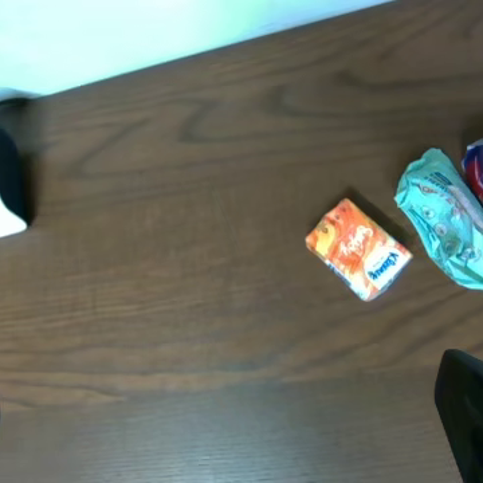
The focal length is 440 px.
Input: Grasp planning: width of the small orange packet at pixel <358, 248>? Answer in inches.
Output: ~2.0 in
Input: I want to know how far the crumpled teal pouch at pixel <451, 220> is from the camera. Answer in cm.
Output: ~34.7 cm
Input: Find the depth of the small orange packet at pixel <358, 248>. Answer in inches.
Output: ~14.2 in
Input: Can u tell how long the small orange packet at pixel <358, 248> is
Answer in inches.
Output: ~3.0 in
